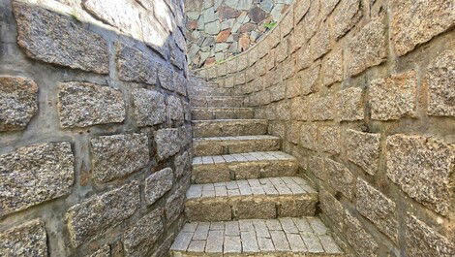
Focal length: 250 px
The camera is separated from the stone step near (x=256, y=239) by 179 centimeters.
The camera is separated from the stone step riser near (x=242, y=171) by 237 centimeters.
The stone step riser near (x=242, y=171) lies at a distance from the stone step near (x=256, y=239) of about 70 centimeters.
